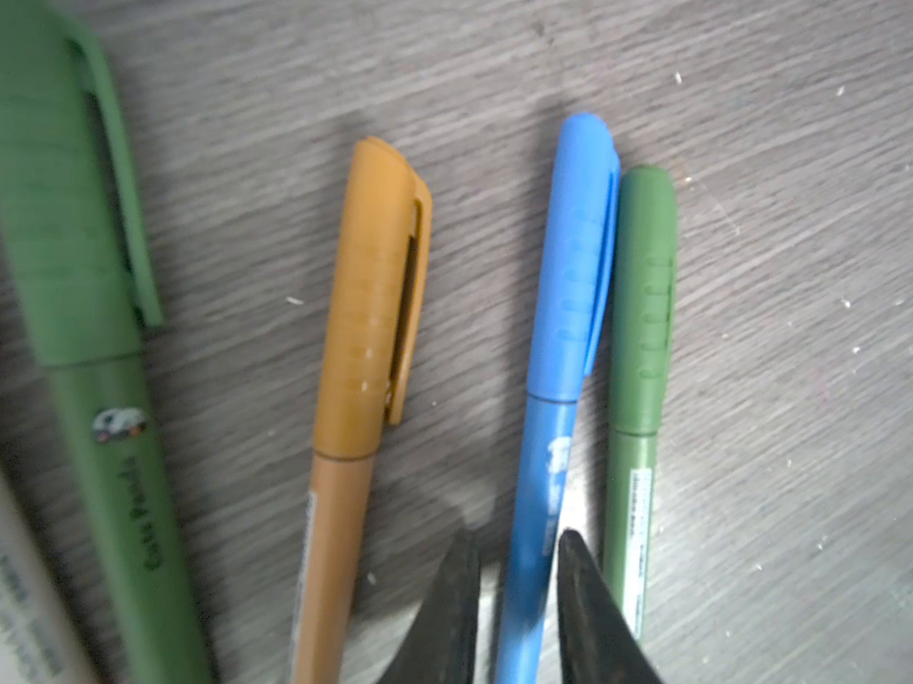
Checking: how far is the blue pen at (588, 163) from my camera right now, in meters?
Depth: 0.08 m.
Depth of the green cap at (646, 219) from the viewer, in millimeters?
Maybe 90 mm.
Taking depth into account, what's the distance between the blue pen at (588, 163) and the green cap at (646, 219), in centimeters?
Straight line: 2 cm.
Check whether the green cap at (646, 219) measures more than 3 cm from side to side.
No
